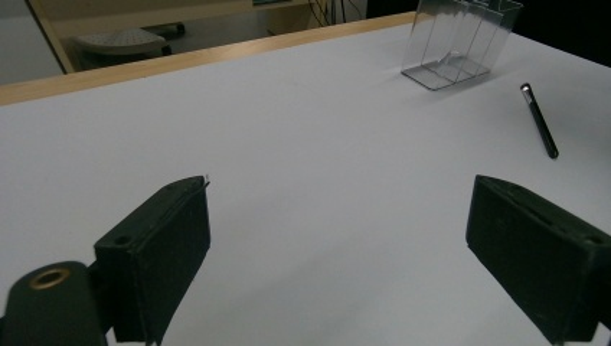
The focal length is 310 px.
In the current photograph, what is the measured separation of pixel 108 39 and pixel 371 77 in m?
1.79

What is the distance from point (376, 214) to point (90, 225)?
208mm

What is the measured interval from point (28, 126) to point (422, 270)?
370 millimetres

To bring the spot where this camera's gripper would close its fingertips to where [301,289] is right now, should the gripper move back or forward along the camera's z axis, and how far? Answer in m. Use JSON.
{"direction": "forward", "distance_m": 0.081}

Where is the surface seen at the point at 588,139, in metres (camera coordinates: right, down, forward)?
(0.298, -0.036, 0.327)

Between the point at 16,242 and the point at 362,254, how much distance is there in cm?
23.1

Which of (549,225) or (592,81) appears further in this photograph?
(592,81)

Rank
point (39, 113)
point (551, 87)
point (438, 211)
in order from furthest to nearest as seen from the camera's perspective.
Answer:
point (551, 87) → point (39, 113) → point (438, 211)

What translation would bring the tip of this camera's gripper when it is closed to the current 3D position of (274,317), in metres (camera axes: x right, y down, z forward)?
(-0.028, 0.076, 0.067)

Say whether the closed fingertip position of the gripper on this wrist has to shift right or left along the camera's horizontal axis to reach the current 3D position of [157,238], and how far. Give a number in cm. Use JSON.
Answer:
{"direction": "left", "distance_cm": 4.2}

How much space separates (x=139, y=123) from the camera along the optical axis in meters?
0.31

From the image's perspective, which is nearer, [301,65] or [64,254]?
[64,254]

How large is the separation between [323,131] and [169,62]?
0.28 metres

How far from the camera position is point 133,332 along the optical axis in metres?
0.07

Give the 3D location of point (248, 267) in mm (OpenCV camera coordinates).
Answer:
(-37, 61, 203)

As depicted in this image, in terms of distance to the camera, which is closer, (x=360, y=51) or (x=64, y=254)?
(x=64, y=254)

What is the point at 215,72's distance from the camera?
39.0 cm

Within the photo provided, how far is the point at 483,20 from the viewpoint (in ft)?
1.14

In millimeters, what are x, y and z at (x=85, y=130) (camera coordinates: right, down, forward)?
(-210, -41, 296)

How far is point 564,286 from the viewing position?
66 mm

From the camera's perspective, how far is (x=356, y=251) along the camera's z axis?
0.22 m

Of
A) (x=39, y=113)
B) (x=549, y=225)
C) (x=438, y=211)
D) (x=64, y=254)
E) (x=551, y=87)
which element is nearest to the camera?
(x=549, y=225)

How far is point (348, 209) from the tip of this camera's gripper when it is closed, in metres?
0.13

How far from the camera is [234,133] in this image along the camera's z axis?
30.5 centimetres

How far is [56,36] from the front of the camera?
1.12m

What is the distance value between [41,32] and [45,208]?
1.24 meters

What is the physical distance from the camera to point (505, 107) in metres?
0.37
